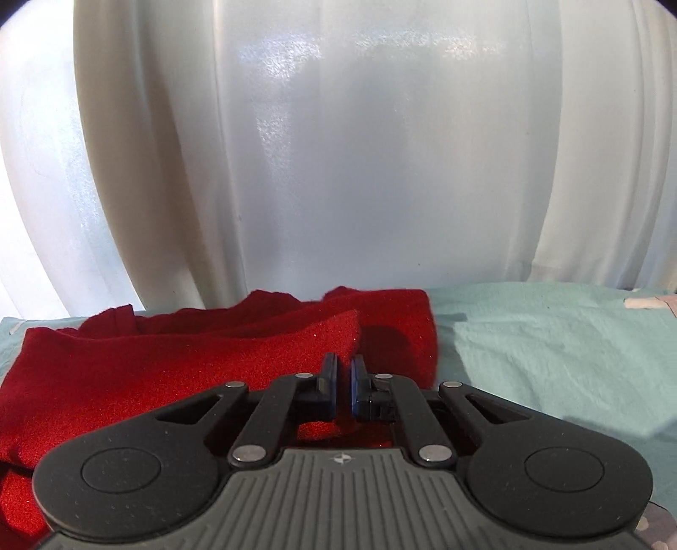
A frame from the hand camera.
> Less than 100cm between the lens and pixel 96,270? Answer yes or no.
yes
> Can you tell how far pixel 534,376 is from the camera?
19.6cm
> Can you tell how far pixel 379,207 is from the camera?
37.8cm
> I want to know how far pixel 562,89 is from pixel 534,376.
35.5cm
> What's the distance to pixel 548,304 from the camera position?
27.0cm
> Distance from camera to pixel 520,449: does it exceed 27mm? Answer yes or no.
yes
